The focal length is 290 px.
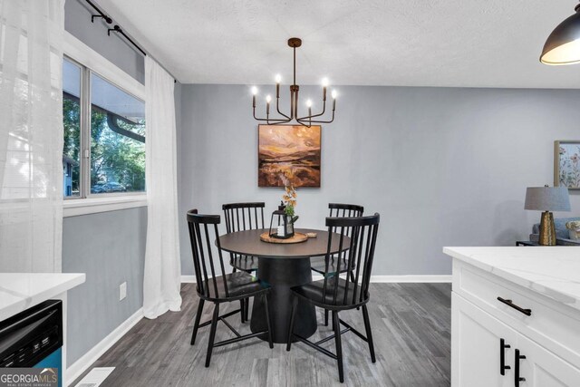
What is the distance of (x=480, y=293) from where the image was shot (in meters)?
1.16

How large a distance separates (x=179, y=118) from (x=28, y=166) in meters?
2.36

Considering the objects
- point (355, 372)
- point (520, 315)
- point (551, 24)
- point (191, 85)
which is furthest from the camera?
point (191, 85)

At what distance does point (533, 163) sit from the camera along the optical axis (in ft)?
12.2

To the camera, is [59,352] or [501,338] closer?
[59,352]

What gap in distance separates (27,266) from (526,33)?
371 cm

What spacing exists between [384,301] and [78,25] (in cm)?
348

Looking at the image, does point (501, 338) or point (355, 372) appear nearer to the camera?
point (501, 338)

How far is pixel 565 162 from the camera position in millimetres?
3703

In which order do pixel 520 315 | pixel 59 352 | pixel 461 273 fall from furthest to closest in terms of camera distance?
pixel 461 273 > pixel 520 315 > pixel 59 352

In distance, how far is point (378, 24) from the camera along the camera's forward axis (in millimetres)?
2264

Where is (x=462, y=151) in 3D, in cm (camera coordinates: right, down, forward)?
(221, -53, 371)

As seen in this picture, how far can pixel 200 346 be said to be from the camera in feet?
7.14

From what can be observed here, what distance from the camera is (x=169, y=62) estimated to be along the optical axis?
301 cm

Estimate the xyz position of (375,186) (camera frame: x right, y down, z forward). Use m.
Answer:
(1.09, -0.09, 3.71)

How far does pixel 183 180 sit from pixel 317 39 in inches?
89.9

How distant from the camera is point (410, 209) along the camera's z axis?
3.72 m

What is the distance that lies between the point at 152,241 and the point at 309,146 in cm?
205

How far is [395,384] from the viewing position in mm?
1776

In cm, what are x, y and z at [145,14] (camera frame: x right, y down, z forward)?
(-107, -133, 215)

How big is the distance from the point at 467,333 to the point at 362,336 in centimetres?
93

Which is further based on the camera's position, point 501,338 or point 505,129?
point 505,129

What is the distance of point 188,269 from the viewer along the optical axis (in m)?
3.64
